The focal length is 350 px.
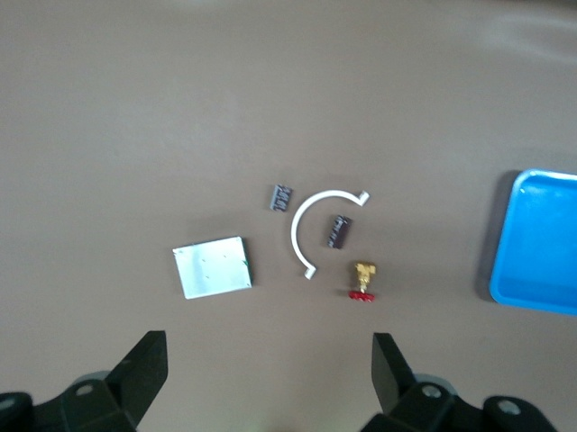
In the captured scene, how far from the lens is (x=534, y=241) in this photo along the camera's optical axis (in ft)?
2.242

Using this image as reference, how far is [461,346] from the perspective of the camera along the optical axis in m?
0.714

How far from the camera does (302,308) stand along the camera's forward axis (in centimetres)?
70.5

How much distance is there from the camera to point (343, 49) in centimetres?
64.3

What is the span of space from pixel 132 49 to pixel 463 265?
761 mm

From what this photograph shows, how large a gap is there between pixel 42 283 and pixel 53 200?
6.76 inches

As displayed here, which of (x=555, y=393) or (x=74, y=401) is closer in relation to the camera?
(x=74, y=401)

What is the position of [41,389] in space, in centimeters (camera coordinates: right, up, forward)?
(-52.6, -35.7, 72.9)

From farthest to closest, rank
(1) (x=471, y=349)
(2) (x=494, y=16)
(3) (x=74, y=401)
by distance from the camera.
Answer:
(1) (x=471, y=349) > (2) (x=494, y=16) > (3) (x=74, y=401)

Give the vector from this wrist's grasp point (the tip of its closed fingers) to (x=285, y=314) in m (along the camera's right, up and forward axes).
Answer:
(-0.002, -0.129, 0.542)

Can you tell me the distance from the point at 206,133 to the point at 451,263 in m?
0.540

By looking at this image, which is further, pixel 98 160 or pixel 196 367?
pixel 196 367

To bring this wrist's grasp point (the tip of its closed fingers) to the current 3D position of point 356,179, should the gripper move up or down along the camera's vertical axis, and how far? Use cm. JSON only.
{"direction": "up", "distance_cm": 14.0}

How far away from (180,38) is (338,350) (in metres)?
0.681

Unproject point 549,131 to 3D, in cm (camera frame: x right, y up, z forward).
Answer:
(49.2, 16.8, 65.9)

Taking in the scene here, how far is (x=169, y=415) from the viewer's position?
73.5 centimetres

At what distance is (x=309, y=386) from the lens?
2.383ft

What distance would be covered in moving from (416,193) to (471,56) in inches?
10.75

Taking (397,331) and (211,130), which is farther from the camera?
(397,331)

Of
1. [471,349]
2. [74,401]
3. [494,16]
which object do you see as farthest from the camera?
[471,349]

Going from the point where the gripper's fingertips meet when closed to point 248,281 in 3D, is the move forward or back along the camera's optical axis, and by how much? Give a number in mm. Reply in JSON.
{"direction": "forward", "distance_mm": 496}

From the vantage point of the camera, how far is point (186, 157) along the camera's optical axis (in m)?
0.669

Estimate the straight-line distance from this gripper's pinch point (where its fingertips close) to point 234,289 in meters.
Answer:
0.512

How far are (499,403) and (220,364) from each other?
2.301 feet

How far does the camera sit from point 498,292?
0.665 m

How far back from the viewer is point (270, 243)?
2.259ft

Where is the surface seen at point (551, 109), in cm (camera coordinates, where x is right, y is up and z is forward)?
(49.1, 20.9, 65.4)
